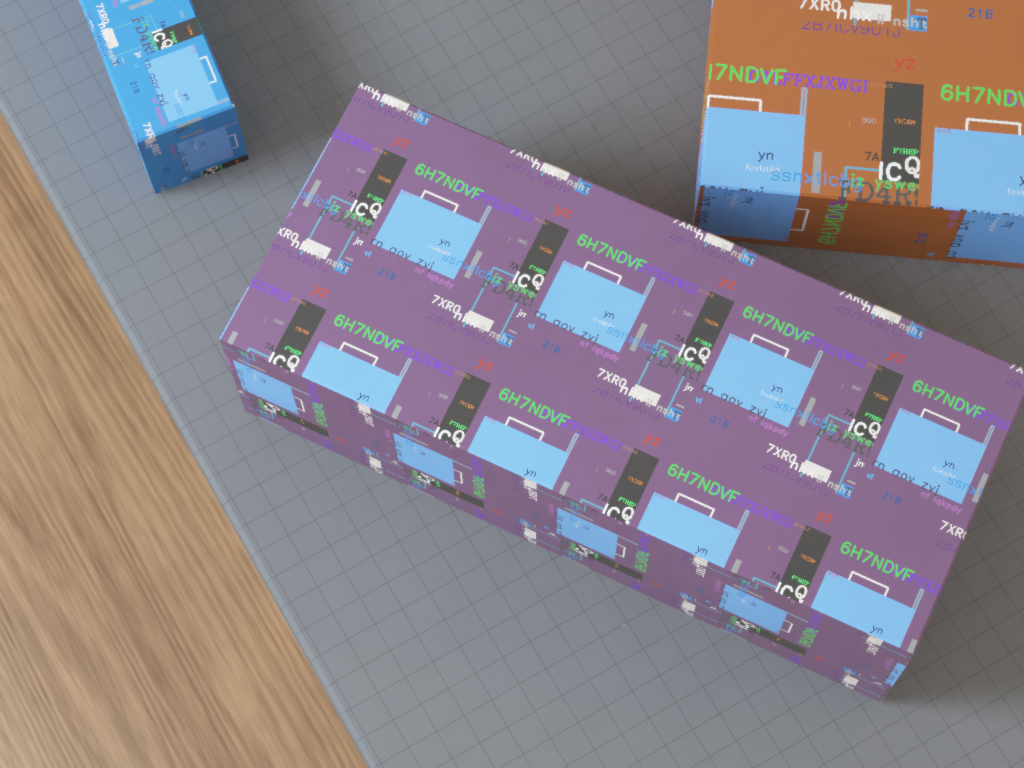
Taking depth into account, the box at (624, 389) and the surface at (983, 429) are 12 centimetres apart.
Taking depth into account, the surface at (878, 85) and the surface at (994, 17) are 5 centimetres apart.
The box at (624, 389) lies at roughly 78 centimetres from the camera.
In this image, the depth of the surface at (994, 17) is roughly 86 centimetres.
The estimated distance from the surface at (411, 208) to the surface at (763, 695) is 21 centimetres.
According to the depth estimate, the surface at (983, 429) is 78 centimetres from the camera.
